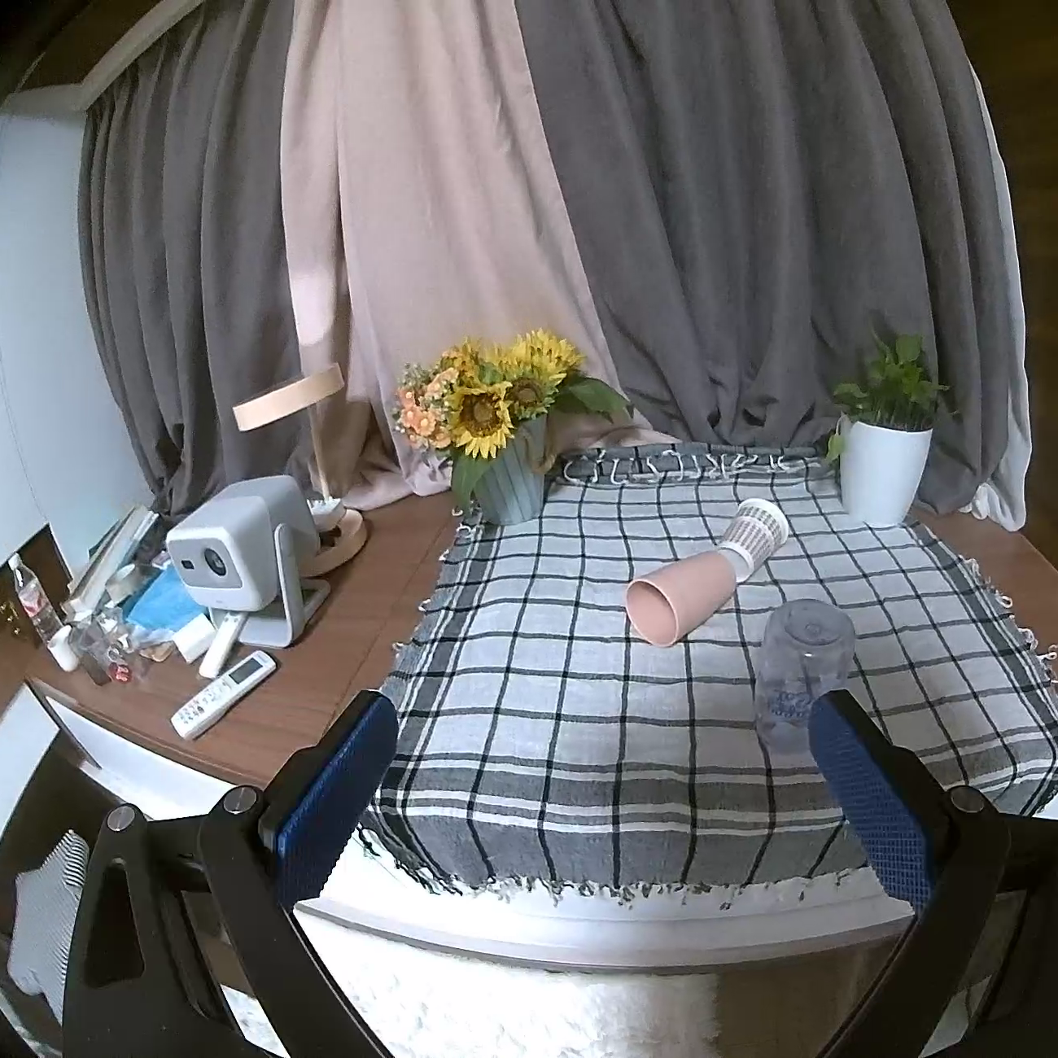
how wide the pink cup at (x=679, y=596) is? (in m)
It's about 0.068 m across.
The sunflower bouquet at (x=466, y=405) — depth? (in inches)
About 22.9 in from the camera.
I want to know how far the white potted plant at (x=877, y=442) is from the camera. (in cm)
The camera is 58.7 cm from the white potted plant at (x=877, y=442).
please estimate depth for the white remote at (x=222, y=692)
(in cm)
44.5 cm, roughly.
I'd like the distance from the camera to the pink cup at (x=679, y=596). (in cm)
Somewhere near 47.1 cm.
